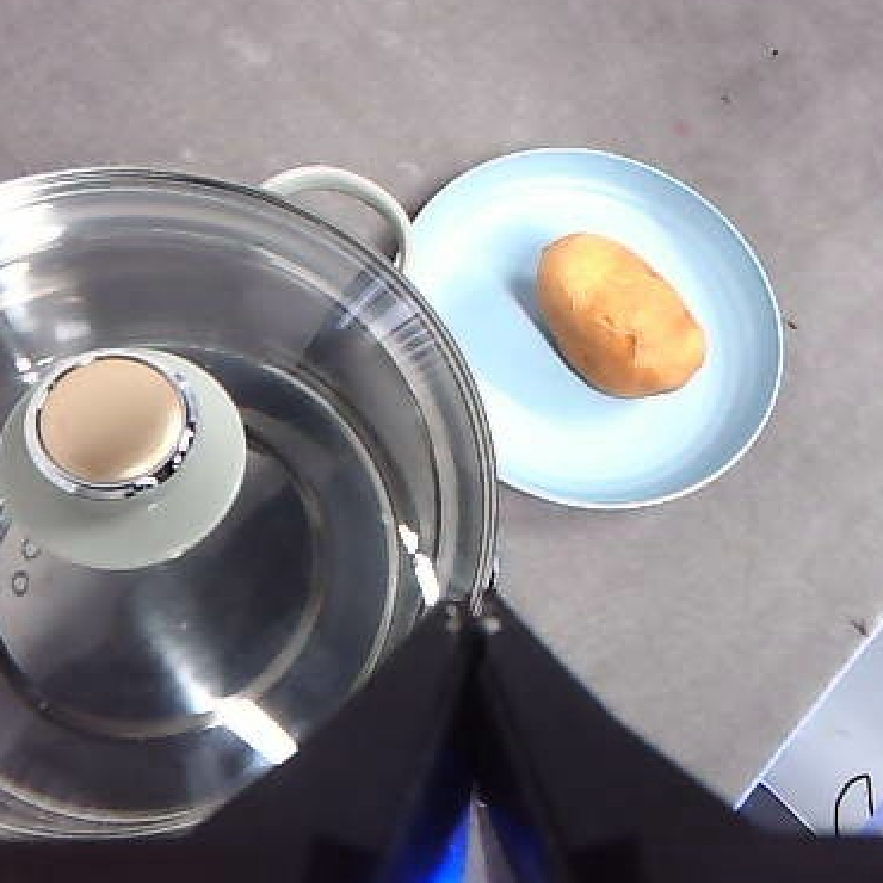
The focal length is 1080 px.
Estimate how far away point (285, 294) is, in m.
0.405
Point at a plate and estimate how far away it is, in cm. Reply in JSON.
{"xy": [583, 447], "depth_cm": 53.6}
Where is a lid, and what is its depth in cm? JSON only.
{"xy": [110, 466], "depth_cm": 30.5}
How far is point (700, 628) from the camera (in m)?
0.513
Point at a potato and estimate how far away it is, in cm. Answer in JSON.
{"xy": [621, 323], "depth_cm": 50.3}
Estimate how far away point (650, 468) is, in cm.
53.5
